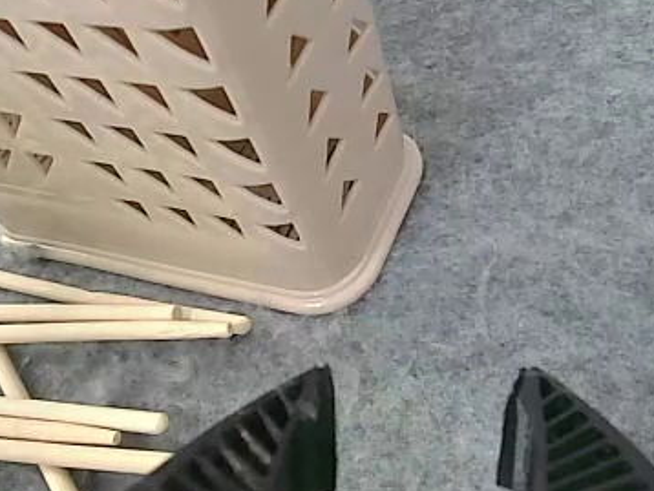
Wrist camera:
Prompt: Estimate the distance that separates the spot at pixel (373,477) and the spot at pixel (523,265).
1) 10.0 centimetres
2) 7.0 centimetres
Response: 2

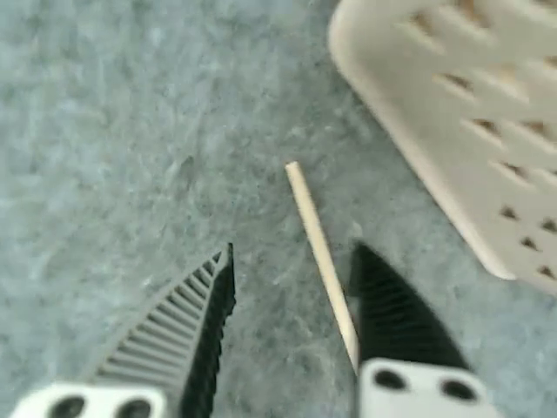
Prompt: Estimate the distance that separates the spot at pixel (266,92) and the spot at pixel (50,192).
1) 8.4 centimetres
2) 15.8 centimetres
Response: 1

